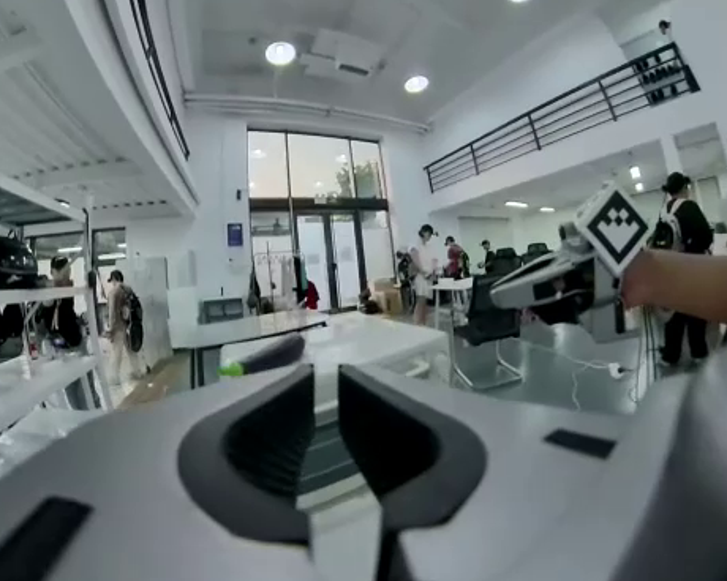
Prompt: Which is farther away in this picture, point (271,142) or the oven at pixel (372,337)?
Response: Point (271,142).

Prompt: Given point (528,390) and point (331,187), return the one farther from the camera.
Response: Point (331,187).

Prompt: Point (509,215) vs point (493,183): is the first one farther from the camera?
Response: Yes.

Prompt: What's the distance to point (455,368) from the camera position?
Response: Approximately 2.34 m.

